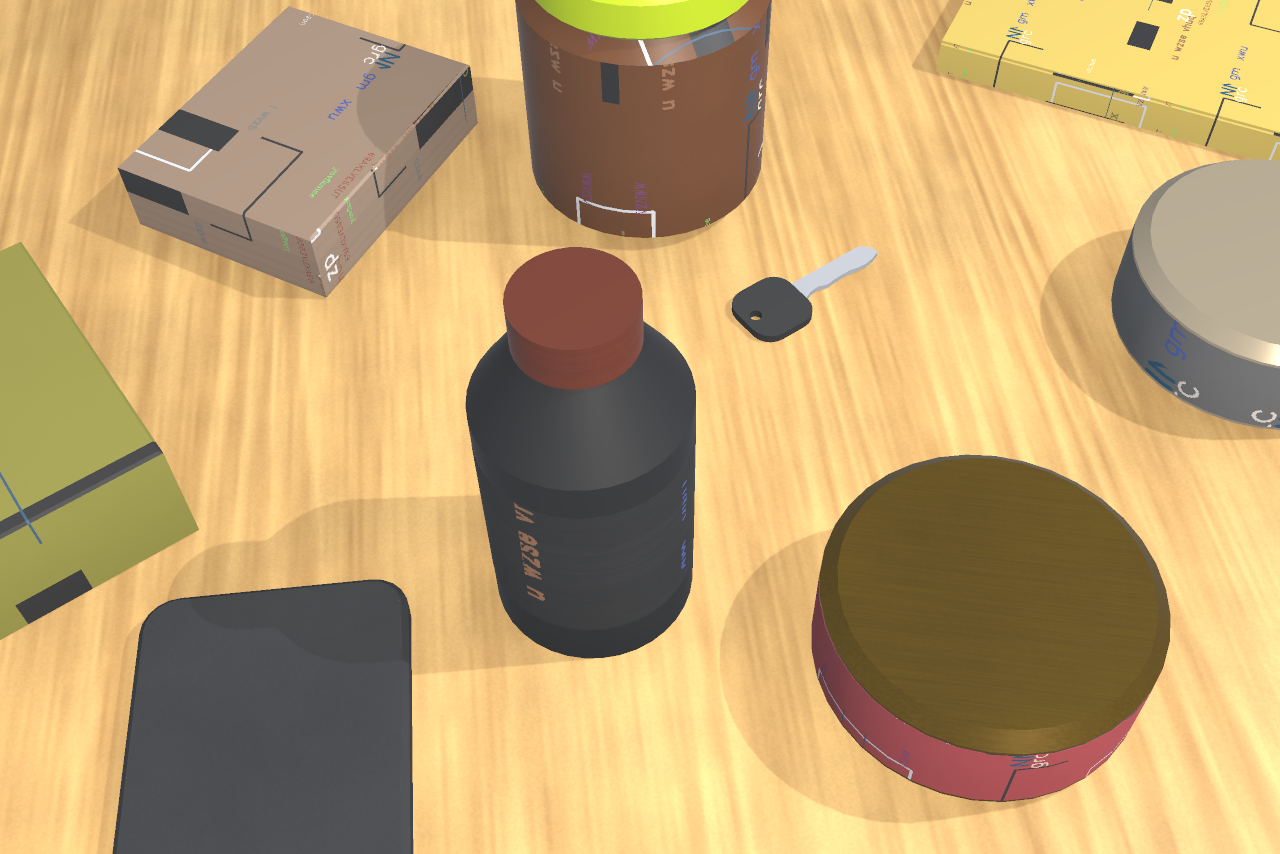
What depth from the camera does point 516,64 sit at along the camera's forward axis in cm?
53.2

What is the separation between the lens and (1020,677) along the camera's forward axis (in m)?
0.337

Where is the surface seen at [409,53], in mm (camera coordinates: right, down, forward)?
(-79, -128, 494)

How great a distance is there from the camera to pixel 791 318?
1.474 ft

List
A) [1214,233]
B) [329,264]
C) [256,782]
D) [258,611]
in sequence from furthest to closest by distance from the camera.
1. [329,264]
2. [1214,233]
3. [258,611]
4. [256,782]

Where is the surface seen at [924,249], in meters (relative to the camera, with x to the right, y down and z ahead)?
(0.093, -0.058, 0.470)

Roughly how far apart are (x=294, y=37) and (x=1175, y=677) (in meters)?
0.350

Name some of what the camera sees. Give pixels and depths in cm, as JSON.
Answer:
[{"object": "bottle", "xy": [585, 458], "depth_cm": 31.8}, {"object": "can", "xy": [987, 627], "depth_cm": 34.5}]

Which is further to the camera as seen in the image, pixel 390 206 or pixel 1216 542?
pixel 390 206

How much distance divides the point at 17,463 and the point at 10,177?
0.542ft

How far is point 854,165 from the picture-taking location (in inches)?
19.50

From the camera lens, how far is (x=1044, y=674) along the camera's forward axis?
0.337m

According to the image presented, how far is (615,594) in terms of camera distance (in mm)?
357

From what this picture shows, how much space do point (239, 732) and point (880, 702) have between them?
15.8cm

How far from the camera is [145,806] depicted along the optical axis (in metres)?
0.350

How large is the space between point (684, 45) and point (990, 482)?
152 millimetres

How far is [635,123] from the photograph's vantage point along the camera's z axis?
16.93 inches

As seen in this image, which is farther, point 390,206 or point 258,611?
point 390,206
